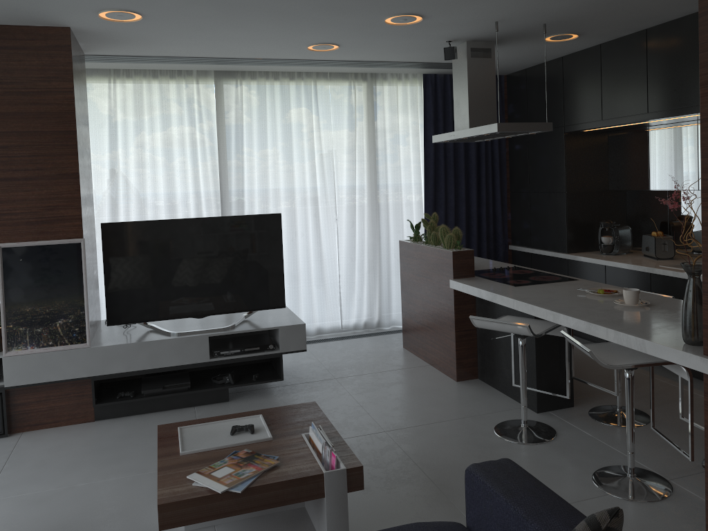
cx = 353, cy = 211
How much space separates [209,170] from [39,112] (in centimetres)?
194

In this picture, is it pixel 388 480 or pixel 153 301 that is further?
pixel 153 301

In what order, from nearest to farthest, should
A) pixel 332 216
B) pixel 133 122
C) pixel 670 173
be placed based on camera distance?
pixel 670 173
pixel 133 122
pixel 332 216

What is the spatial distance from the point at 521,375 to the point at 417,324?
5.37 ft

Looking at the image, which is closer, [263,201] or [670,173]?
[670,173]

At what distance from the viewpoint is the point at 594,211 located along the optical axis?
5665 millimetres

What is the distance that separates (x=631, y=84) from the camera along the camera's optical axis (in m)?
4.73

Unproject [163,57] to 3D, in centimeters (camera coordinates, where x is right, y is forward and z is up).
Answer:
(-152, 486, 122)

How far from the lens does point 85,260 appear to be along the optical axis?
12.9 feet

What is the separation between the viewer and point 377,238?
6.11 meters

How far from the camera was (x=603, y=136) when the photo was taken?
567 cm

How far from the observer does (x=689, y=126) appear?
15.8 feet

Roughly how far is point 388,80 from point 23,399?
4.17 meters

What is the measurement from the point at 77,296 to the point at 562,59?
4.42 metres

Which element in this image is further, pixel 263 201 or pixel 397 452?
pixel 263 201

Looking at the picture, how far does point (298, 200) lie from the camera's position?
19.4 feet

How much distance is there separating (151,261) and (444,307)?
7.06ft

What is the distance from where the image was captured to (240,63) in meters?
5.20

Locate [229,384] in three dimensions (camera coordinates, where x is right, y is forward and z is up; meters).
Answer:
(-0.86, 4.23, -1.20)

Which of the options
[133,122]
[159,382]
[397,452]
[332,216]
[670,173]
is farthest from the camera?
[332,216]

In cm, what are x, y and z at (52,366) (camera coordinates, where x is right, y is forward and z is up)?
(-191, 386, -98)

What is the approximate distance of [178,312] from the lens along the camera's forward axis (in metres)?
4.28

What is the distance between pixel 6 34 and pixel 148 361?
224 centimetres
